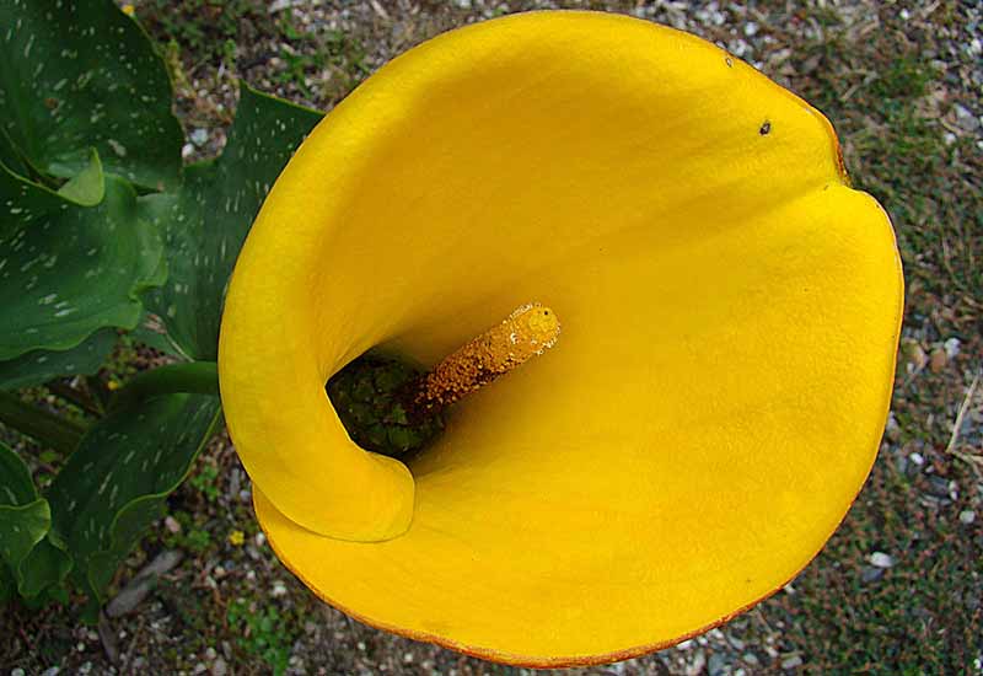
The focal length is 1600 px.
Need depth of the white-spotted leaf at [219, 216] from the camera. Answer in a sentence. The range from the camera to the white-spotted leaf at [219, 216] is 33.2 cm.
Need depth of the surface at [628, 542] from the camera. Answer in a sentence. The range from the camera to the surface at [628, 542] is 24.6 cm.
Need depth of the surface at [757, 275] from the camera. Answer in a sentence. The range from the camera to the surface at [757, 275] is 25.3 cm.
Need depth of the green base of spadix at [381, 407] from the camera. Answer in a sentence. The range from the camera to the green base of spadix at [381, 407] is 30.2 cm.
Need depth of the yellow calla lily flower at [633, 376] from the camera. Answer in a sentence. The range from the camera to the yellow calla lily flower at [633, 376] is 26.3 cm.
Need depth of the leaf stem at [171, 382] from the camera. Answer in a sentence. The range from the camera to the leaf stem at [171, 382] is 32.7 cm.
